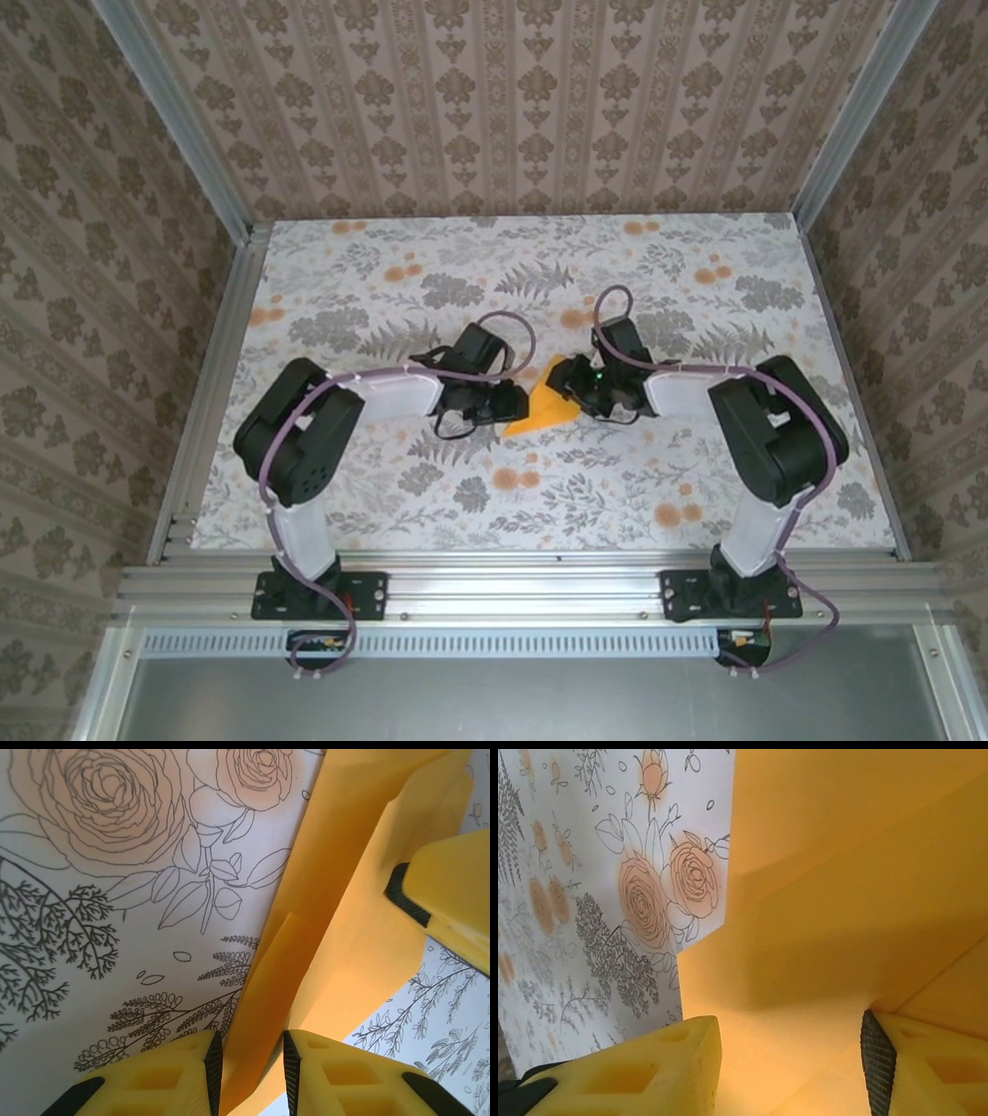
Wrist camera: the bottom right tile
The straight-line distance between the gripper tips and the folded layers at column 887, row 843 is 50 mm.
